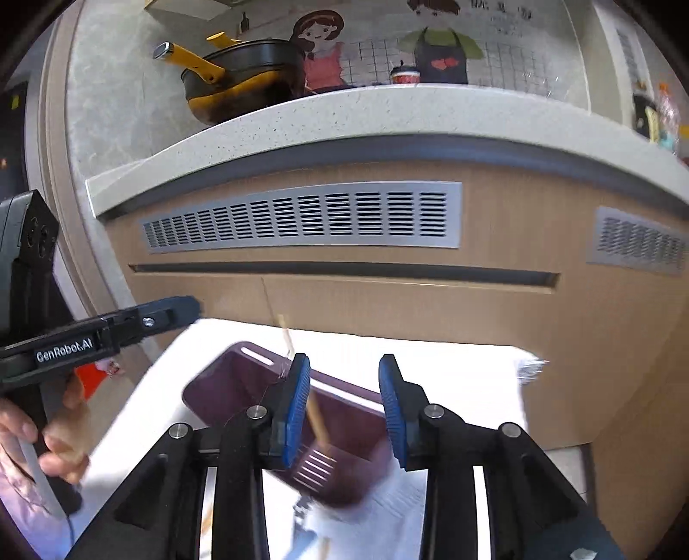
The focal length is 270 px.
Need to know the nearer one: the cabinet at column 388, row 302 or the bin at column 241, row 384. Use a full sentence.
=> Of the cabinet at column 388, row 302 and the bin at column 241, row 384, the shallower in depth is the bin.
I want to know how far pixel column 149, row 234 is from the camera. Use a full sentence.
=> The range from the camera to pixel column 149, row 234 is 438 mm.
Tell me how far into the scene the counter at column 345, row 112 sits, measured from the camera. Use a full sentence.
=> The camera is separated from the counter at column 345, row 112 by 228 mm.
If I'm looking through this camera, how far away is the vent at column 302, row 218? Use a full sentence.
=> Judging by eye, the vent at column 302, row 218 is 334 mm from the camera.
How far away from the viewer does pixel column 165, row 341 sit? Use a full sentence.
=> The distance between the camera and pixel column 165, row 341 comes out to 658 mm.
